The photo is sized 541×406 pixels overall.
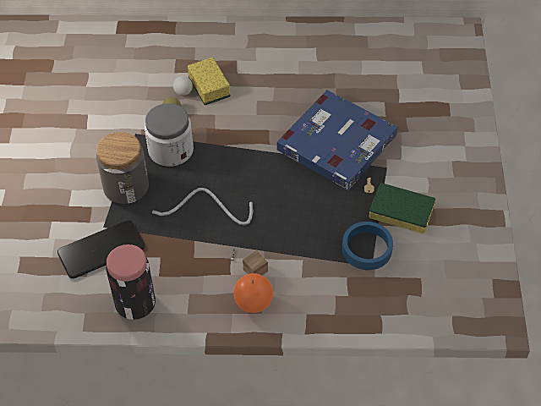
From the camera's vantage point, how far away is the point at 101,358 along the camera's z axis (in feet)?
8.834

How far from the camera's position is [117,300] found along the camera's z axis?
70.89 inches

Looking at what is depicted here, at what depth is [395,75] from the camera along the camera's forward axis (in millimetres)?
2191

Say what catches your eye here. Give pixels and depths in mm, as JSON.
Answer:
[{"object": "box", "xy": [337, 139], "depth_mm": 2053}, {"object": "jar", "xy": [122, 167], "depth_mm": 1908}]

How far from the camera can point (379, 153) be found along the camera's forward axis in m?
2.059

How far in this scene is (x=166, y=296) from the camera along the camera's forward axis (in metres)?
1.870

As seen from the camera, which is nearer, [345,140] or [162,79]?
[345,140]

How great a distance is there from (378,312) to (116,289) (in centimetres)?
46.1

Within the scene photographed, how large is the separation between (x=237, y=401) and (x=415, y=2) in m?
1.070

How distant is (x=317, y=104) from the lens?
2109mm

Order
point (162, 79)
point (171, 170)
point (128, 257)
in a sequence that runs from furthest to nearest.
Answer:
point (162, 79) > point (171, 170) > point (128, 257)

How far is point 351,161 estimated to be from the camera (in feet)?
6.624

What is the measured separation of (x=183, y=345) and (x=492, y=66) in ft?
6.074

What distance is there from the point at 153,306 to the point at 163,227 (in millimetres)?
181

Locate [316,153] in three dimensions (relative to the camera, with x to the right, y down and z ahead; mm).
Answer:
(90, -96, 2032)

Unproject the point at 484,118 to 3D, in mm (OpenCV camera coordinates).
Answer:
(434, -171, 2116)

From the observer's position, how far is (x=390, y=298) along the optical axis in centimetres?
186.3

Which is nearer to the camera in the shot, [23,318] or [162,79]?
[23,318]
